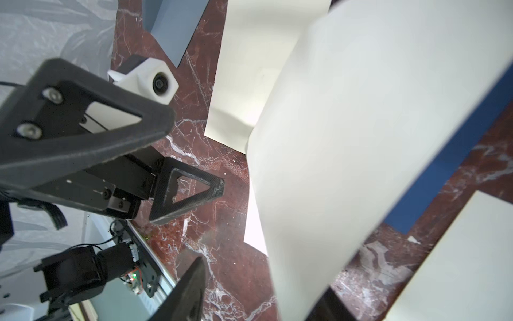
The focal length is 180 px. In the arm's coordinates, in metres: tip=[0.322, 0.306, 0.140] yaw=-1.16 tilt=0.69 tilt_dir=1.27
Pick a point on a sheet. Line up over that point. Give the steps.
Sheet: at (458, 286)
Spot straight below the gripper: (313, 205)
Gap right in the picture ≈ 0.114 m
Gap up in the picture ≈ -0.043 m
Picture right, in the arm's axes = (cos(yaw), sin(yaw)) = (cos(-1.16), sin(-1.16)) = (0.399, -0.917)
Picture up, in the arm's axes = (-sin(yaw), cos(yaw)) = (0.917, 0.399)
Move = gap right × picture right + gap up × picture up = 0.114 × (0.399, -0.917) + (-0.043) × (0.917, 0.399) = (0.006, -0.122) m
Goal = tip + move = (0.322, 0.306) + (0.006, -0.122) = (0.328, 0.184) m
Distance to move = √(0.006² + (-0.122)²) = 0.122 m
Already lined up (within 0.02 m)? 0.122 ≥ 0.02, so no
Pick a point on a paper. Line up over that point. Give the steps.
Paper: at (264, 26)
Spot straight below the gripper: (313, 205)
Gap right in the picture ≈ -0.061 m
Gap up in the picture ≈ 0.204 m
Picture right, in the arm's axes = (cos(yaw), sin(yaw)) = (cos(-1.16), sin(-1.16)) = (0.399, -0.917)
Picture up, in the arm's axes = (-sin(yaw), cos(yaw)) = (0.917, 0.399)
Move = gap right × picture right + gap up × picture up = -0.061 × (0.399, -0.917) + 0.204 × (0.917, 0.399) = (0.163, 0.137) m
Goal = tip + move = (0.322, 0.306) + (0.163, 0.137) = (0.485, 0.443) m
Distance to move = √(0.163² + 0.137²) = 0.213 m
Already lined up (within 0.02 m)? 0.213 ≥ 0.02, so no
